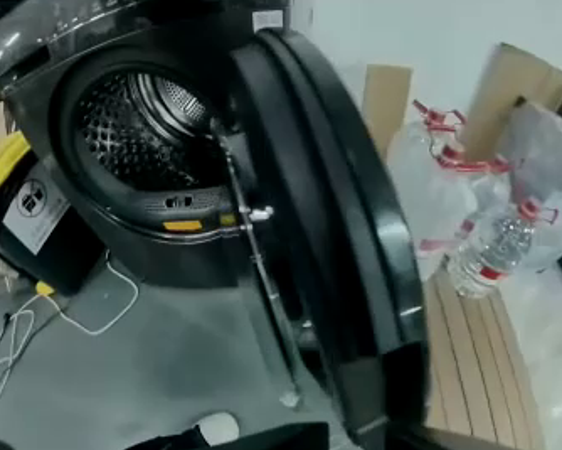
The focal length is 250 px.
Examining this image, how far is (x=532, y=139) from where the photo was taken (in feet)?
2.62

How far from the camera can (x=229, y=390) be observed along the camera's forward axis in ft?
2.28

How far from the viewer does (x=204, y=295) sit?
895 mm

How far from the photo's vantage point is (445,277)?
3.003 ft

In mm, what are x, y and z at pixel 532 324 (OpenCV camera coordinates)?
(1227, 423, 793)

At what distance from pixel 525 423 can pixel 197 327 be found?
138.5 centimetres

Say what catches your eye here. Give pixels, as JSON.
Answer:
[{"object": "steel drum", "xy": [137, 132]}]

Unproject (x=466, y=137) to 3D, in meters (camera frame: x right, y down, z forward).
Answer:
(0.883, -0.499, 1.080)

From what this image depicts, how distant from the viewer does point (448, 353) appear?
70.9cm

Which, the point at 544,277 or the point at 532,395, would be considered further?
the point at 544,277

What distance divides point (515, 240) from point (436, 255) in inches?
11.72

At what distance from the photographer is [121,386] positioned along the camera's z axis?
2.302 feet

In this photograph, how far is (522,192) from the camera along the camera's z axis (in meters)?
0.81

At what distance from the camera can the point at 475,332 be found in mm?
765

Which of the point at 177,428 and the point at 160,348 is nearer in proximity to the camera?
the point at 177,428

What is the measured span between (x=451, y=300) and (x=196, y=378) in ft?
3.30

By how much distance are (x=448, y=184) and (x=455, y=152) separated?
93mm
